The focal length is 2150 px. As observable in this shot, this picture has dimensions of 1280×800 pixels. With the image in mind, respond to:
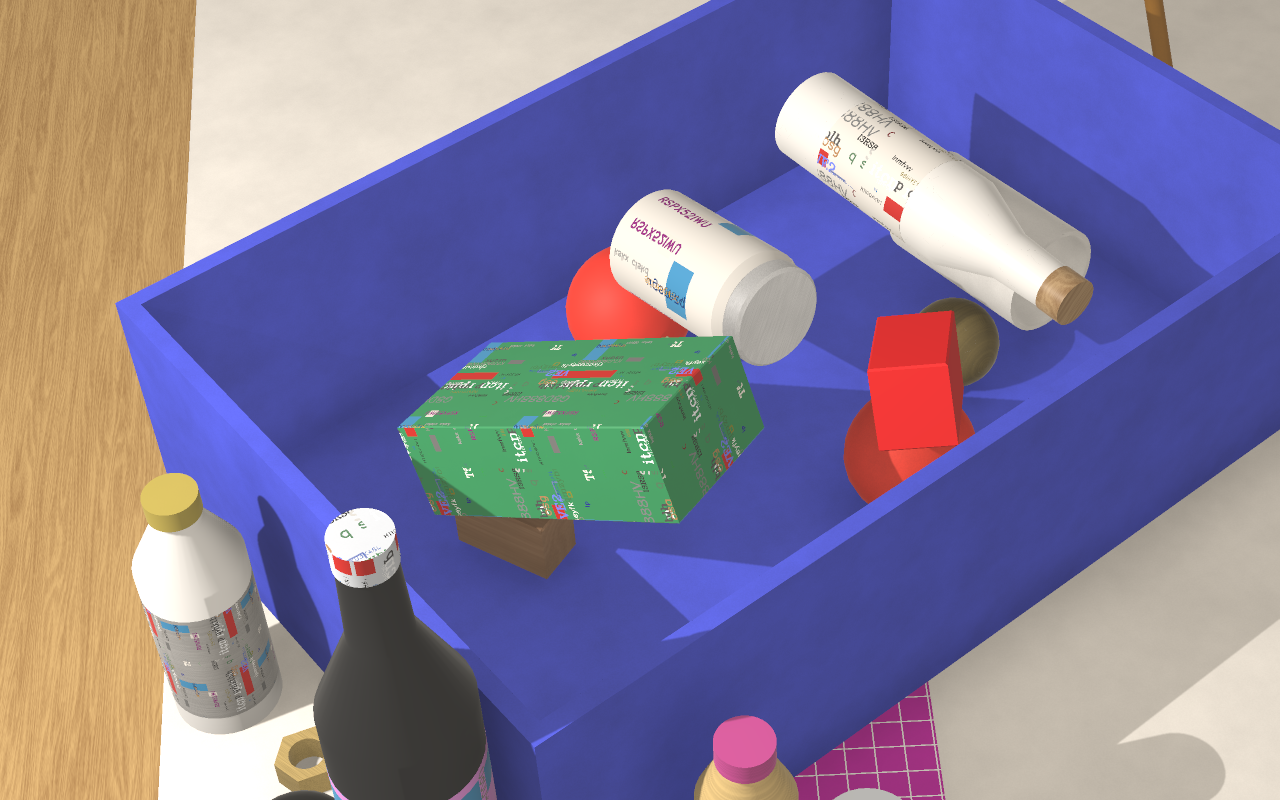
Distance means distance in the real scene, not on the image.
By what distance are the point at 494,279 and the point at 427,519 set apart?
0.175m

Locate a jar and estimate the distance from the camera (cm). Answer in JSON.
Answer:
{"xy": [712, 276], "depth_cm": 123.8}

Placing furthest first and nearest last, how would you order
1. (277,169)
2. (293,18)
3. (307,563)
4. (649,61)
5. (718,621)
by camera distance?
(293,18), (277,169), (649,61), (307,563), (718,621)

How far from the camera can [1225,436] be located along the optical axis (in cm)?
128.6

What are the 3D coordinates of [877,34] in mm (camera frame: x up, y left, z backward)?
(256, -166, -1507)

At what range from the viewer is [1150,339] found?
3.783ft

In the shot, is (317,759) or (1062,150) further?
(1062,150)

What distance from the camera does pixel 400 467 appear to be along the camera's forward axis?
1.343 m

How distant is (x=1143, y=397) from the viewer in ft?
3.892

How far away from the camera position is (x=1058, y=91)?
1399 millimetres

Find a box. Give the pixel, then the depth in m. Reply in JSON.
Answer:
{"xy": [584, 429], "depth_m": 1.144}

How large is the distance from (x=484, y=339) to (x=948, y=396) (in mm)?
365

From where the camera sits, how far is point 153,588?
1.130 metres

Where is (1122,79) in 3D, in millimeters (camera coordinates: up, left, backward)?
(200, -301, -1344)

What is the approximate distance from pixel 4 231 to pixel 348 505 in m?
1.550

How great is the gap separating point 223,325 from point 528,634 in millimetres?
255

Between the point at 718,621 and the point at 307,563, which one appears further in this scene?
the point at 307,563

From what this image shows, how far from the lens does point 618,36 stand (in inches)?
65.43

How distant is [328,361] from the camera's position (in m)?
1.335
